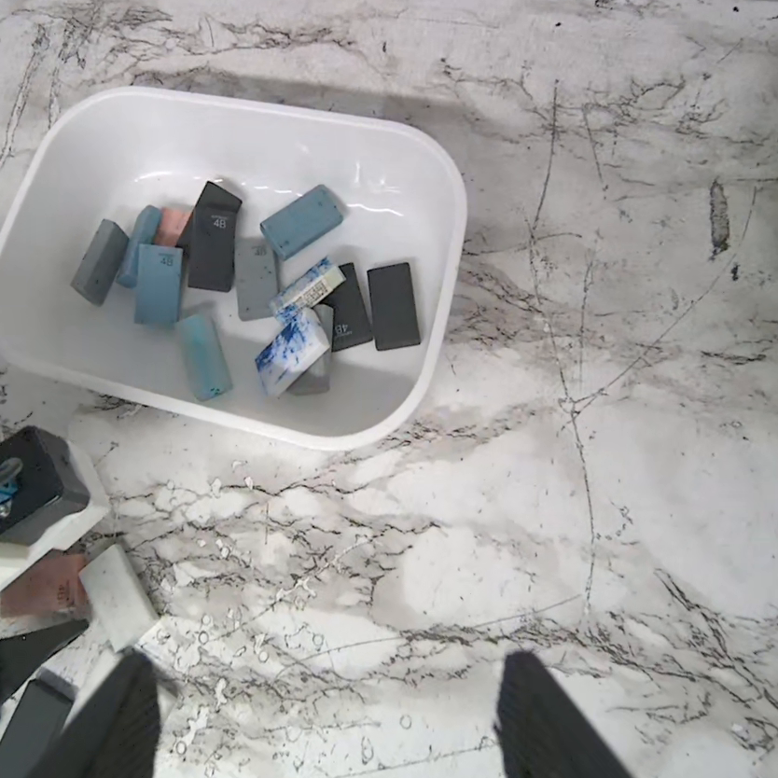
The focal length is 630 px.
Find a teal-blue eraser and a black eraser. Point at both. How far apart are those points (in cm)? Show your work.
Teal-blue eraser: pixel (159, 261), depth ~ 37.1 cm
Black eraser: pixel (388, 281), depth ~ 36.2 cm
Gap across the image ~ 13.5 cm
Depth gap = 37.1 - 36.2 = 0.9 cm
Total distance = sqrt(gap across the image**2 + depth gap**2) = sqrt(13.5**2 + 0.9**2) = 13.5 cm
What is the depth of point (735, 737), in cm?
28.0
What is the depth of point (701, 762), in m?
0.279
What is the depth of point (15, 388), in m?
0.392
